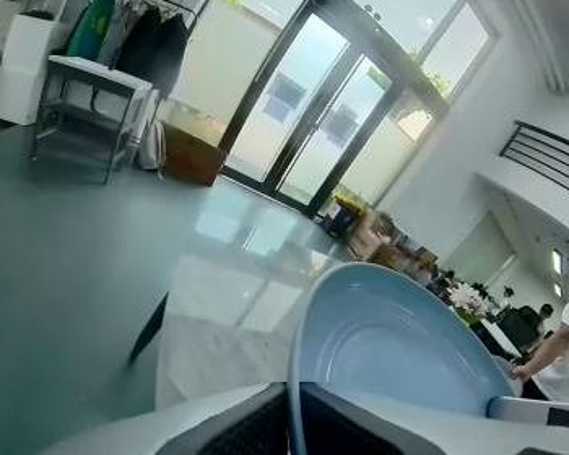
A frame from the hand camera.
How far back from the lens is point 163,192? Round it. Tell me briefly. From the viewpoint of this photo, point 163,192 is 2.00 m away.
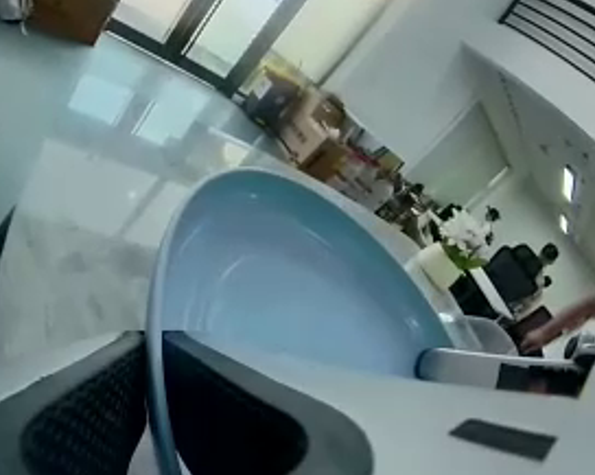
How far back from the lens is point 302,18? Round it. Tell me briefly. From the viewpoint of this photo, point 302,18 is 3.05 m away.
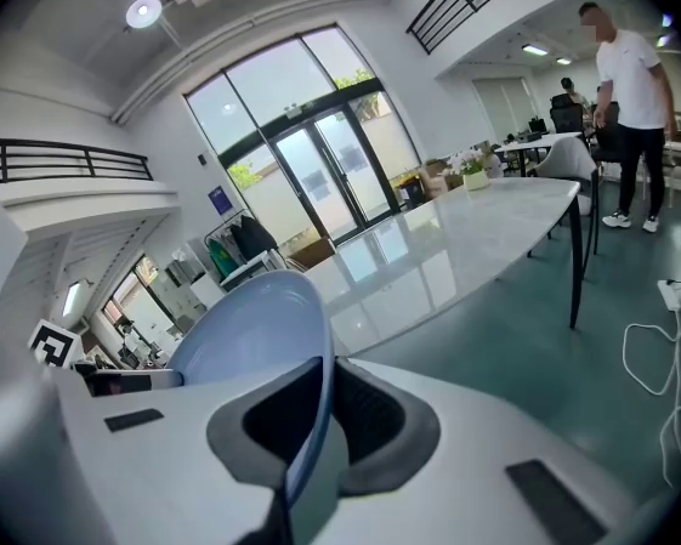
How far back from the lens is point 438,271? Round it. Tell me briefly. From the viewpoint of this photo, point 438,271 is 0.42 m away.
